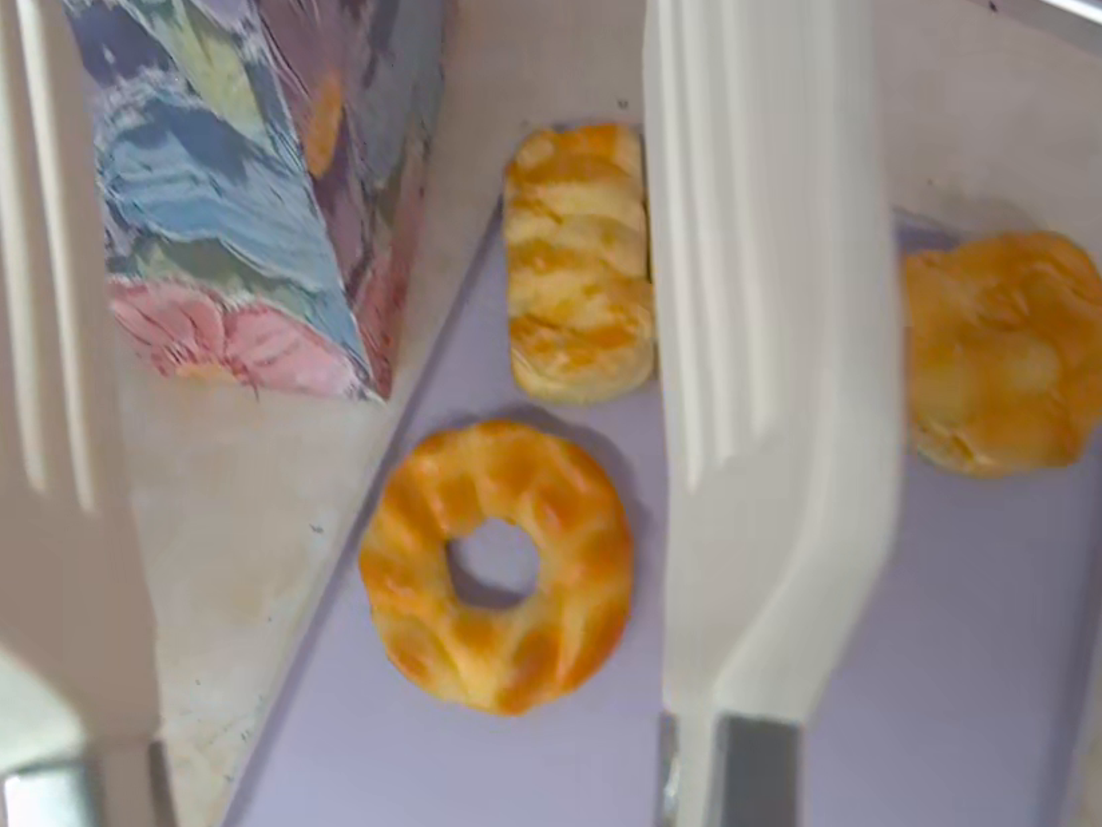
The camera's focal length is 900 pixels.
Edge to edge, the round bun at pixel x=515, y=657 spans 99 millimeters.
